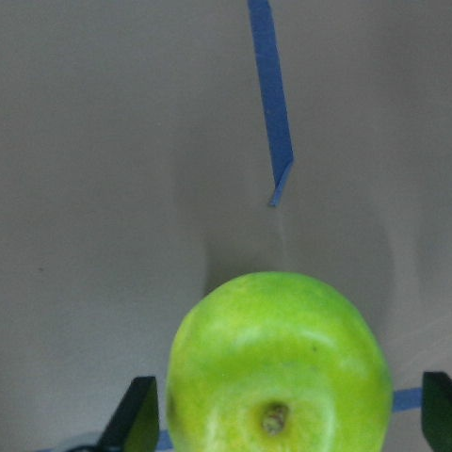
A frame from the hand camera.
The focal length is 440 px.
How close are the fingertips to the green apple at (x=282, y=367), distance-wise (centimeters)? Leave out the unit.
2.6
